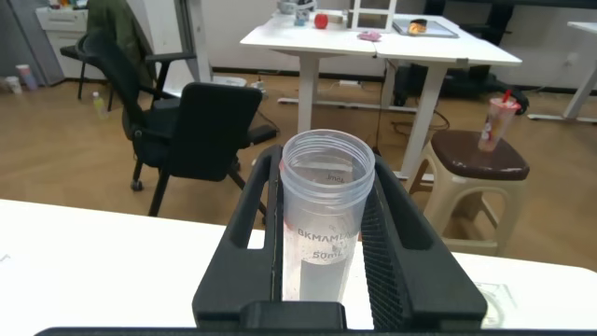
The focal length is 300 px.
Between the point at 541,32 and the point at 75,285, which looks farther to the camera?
the point at 541,32

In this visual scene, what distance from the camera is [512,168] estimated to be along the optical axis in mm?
1013

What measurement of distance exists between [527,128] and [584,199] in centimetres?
81.3

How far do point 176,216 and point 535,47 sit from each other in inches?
128.47

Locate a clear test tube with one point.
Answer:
[326, 210]

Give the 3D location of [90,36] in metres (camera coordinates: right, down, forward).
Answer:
(-0.701, -0.456, 1.018)

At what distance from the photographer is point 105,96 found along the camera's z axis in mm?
2570

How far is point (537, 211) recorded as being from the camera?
1.54 meters

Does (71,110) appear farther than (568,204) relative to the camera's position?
Yes

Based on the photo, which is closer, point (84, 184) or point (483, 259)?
point (483, 259)

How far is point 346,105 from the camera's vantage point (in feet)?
8.26

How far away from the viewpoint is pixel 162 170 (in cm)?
102.4

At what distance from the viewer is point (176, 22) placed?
1.68 m

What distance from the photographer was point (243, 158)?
187.0 centimetres

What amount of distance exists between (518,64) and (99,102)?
245.5cm

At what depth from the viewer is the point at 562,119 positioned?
2.35 m

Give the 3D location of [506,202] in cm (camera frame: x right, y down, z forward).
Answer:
(75.2, 11.0, 107.1)

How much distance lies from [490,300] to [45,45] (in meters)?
3.56
